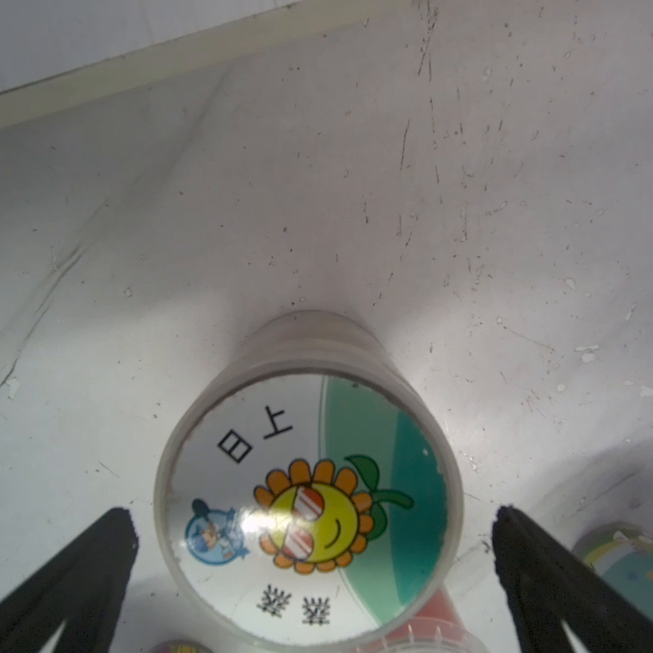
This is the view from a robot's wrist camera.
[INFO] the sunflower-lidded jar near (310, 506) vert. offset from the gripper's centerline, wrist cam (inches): 0.1 up
